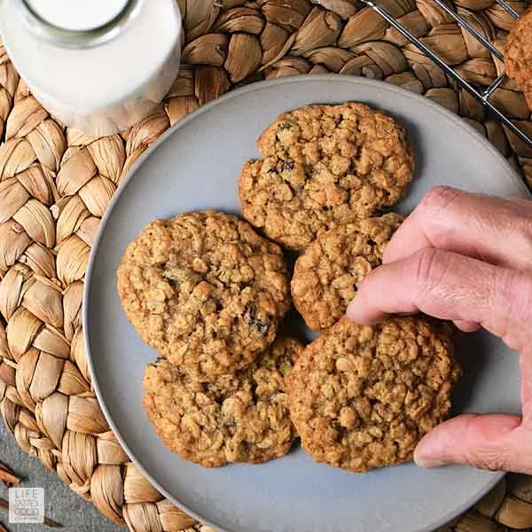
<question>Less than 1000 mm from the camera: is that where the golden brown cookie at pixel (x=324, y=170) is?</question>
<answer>Yes.</answer>
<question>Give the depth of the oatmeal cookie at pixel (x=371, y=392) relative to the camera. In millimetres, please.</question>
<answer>547</answer>
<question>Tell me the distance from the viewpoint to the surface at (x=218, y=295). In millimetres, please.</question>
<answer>555</answer>
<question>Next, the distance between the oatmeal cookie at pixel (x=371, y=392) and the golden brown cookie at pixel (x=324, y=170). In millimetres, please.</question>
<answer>92</answer>
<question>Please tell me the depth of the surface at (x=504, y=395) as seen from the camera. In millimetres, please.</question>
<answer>567</answer>
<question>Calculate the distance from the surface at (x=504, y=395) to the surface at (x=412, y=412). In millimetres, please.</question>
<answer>44</answer>
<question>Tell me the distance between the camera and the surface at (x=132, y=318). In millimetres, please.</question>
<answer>561</answer>
